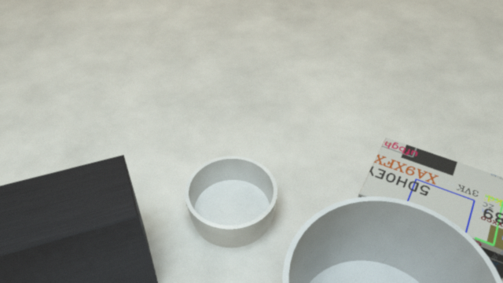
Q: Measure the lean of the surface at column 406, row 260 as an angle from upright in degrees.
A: 10 degrees.
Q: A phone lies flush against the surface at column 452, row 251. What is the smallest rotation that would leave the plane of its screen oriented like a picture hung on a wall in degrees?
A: 4 degrees.
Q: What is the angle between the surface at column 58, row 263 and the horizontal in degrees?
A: 90 degrees.
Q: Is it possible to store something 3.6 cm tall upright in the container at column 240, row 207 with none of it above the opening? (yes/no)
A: No.
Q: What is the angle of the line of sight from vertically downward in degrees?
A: 44 degrees.
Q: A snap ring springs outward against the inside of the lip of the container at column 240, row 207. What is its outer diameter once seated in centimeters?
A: 5.7 cm.
